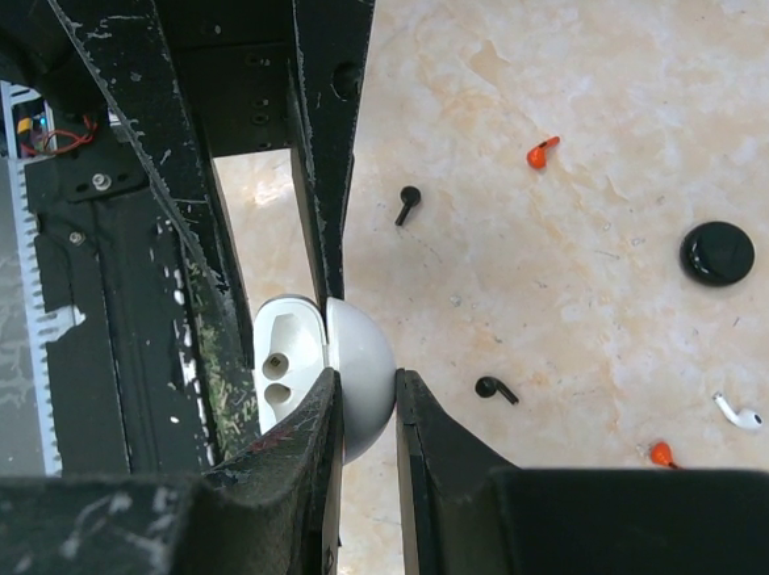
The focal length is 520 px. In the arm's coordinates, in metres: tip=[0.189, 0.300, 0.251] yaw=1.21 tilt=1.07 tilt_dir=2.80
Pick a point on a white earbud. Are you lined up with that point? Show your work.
White earbud: at (749, 422)
Where the gripper would land if it went straight down: (376, 378)
Gap right in the picture ≈ 0.252 m
Gap up in the picture ≈ -0.018 m
Picture right, in the arm's axes = (cos(yaw), sin(yaw)) = (cos(1.21), sin(1.21)) = (0.353, 0.936)
Picture up, in the arm's axes = (-sin(yaw), cos(yaw)) = (-0.936, 0.353)
Move = gap right * picture right + gap up * picture up = 0.252 * (0.353, 0.936) + (-0.018) * (-0.936, 0.353) = (0.106, 0.230) m
New position = tip + move = (0.189, 0.300) + (0.106, 0.230) = (0.295, 0.530) m
Length of the move = sqrt(0.106^2 + 0.230^2) = 0.253 m
Lined up (within 0.02 m)? 0.253 >= 0.02, so no
